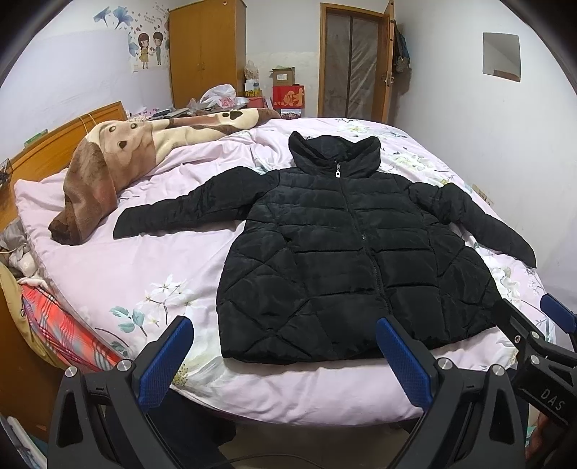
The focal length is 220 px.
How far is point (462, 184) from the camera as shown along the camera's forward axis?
55.4 centimetres

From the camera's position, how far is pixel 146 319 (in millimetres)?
281

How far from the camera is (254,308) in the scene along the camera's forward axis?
29.5 cm

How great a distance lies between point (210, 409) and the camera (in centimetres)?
24.1

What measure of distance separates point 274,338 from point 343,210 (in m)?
0.33

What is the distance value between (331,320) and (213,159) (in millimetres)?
770

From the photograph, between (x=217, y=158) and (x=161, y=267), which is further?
(x=217, y=158)

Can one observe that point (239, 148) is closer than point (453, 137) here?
Yes

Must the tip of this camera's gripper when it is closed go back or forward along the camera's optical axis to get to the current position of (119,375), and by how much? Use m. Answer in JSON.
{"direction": "back", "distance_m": 0.073}

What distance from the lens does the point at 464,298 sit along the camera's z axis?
0.928 ft

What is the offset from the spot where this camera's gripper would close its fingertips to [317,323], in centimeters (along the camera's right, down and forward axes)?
(4.3, 6.1, 15.6)

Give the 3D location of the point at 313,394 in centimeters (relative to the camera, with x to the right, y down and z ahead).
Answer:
(3.5, 17.9, 23.7)

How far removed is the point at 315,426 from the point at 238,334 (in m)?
0.16

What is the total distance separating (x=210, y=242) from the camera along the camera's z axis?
45.4cm

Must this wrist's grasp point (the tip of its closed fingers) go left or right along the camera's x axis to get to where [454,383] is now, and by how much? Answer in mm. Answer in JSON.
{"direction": "right", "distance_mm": 63}

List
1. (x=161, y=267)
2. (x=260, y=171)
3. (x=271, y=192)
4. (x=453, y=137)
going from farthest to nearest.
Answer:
(x=453, y=137), (x=260, y=171), (x=271, y=192), (x=161, y=267)

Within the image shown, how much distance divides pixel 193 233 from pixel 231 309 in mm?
261

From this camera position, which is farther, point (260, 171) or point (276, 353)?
point (260, 171)

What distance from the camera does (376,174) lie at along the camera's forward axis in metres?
0.60

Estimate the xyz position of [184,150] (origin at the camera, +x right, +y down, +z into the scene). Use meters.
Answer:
(-0.413, -0.412, 0.772)

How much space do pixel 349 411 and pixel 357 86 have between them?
348.2 centimetres

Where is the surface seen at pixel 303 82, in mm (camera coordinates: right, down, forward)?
(227, -2155, 2220)

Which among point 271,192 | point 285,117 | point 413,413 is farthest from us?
point 285,117

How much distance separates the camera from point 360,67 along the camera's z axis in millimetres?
2168

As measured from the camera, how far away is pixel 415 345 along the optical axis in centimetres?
8.3

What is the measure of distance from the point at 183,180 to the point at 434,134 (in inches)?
82.20

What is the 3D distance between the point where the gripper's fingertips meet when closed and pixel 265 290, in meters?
0.19
